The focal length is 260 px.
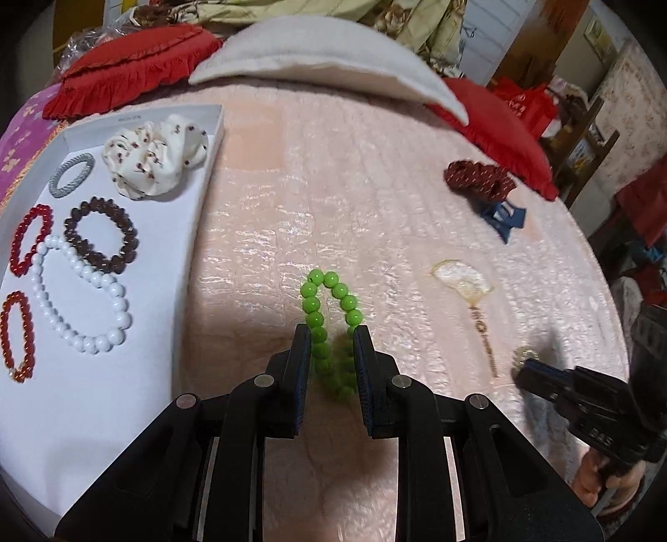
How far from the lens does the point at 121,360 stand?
3.84 inches

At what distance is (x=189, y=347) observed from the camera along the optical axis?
116mm

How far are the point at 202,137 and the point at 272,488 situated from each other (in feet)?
0.746

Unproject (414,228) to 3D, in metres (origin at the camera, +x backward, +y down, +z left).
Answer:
(-0.209, -0.038, -0.072)

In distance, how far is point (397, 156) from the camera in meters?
0.268

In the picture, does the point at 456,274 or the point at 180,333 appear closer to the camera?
the point at 180,333

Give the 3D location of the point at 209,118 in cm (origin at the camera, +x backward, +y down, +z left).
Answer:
(-18.7, -14.3, 11.2)

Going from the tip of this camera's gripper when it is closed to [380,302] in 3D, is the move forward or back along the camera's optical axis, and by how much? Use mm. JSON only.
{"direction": "forward", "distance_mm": 33}

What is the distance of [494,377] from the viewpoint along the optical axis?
6.17 inches

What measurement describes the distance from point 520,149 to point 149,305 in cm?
63.0

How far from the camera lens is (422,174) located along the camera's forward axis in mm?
263

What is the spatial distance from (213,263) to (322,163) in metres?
0.137

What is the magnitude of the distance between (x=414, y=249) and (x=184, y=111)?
24.2 centimetres

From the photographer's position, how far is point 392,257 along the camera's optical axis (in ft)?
0.607

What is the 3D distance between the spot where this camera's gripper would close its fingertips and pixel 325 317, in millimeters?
19

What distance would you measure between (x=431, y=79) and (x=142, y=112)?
39.5 cm

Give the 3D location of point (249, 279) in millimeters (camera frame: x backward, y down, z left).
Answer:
(-146, 4, 47)

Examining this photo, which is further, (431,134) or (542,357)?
(431,134)

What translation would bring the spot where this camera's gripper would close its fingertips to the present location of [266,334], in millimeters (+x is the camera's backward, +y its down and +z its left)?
(-2, -1, 34)

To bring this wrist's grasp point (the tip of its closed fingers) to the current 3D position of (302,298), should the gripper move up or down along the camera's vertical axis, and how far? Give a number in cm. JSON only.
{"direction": "up", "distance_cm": 2.0}

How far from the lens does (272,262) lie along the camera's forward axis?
0.156 m

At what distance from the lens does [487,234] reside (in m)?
0.245

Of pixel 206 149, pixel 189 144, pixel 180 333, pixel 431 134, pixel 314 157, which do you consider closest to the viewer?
pixel 180 333

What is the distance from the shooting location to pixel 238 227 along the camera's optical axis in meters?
0.162

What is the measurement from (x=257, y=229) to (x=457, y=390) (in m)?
0.174

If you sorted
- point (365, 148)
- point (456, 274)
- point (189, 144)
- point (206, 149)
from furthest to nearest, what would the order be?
1. point (365, 148)
2. point (456, 274)
3. point (206, 149)
4. point (189, 144)

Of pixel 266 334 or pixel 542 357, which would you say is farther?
pixel 542 357
